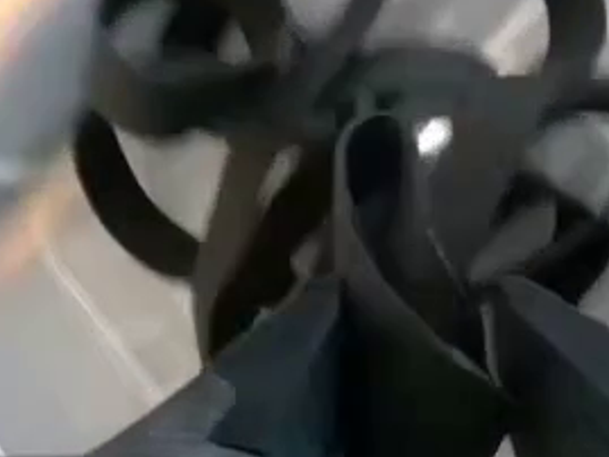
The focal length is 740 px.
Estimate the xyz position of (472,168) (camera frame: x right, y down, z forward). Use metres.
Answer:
(0.029, -0.010, 0.125)

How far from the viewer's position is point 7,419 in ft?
0.697

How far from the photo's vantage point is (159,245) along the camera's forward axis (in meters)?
0.179

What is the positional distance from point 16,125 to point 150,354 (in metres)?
0.068

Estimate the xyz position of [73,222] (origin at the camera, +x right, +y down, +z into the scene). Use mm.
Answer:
(-62, -2, 203)

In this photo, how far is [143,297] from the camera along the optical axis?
20.0 centimetres

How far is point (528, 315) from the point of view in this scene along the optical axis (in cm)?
8.9

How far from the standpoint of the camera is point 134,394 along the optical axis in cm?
20.3

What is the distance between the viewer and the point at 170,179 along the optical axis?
0.193 m

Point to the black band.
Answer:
[410, 363]

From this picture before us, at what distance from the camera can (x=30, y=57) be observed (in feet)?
0.557

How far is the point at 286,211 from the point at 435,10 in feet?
0.233

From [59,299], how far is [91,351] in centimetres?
1.7

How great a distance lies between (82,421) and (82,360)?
0.017 metres

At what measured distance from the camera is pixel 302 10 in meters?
0.186
